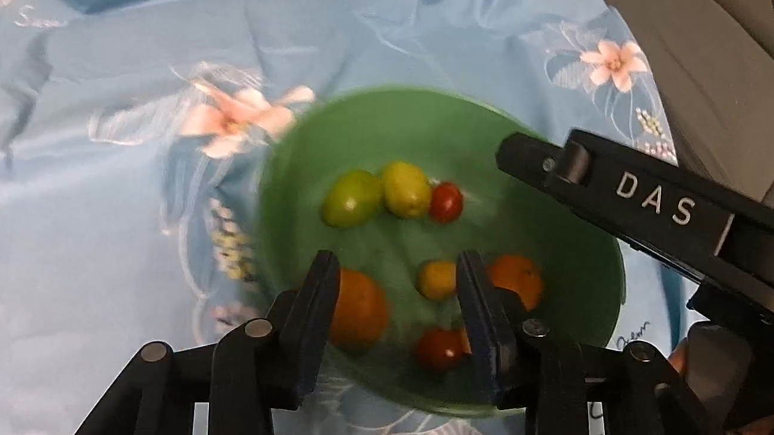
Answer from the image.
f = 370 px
(1) Suppose the orange at <515, 273> and the yellow-green oval fruit at <353, 198> swapped spots. In the image, which side of the yellow-green oval fruit at <353, 198> would the orange at <515, 273> then be on: right or left?
A: left
B: right
Solution: A
(2) If you covered the half of the photo that does show the orange at <515, 273>, which half would stay visible, right or left?
A: left
B: right
Solution: A
